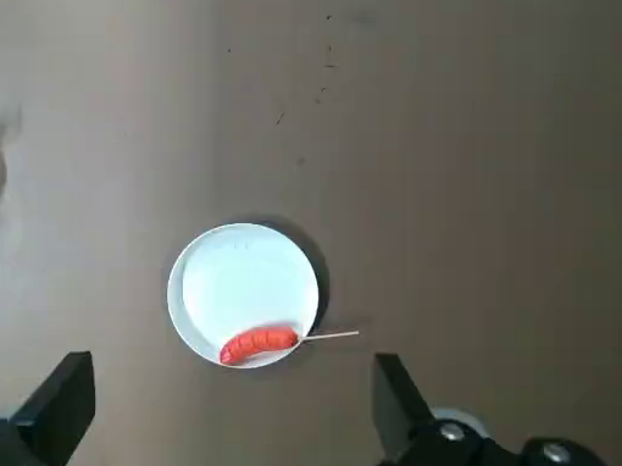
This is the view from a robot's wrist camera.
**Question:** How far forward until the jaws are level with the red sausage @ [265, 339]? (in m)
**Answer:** About 0.397 m along the axis.

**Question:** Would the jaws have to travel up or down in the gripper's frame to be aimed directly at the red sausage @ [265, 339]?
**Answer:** It's down in the gripper's frame.

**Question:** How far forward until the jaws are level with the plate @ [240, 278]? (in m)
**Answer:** About 0.420 m along the axis.

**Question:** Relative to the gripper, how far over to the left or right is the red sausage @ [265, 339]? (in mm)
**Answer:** Approximately 10 mm to the right.

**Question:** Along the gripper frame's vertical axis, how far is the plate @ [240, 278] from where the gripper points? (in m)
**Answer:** It's 0.101 m down in the gripper's frame.

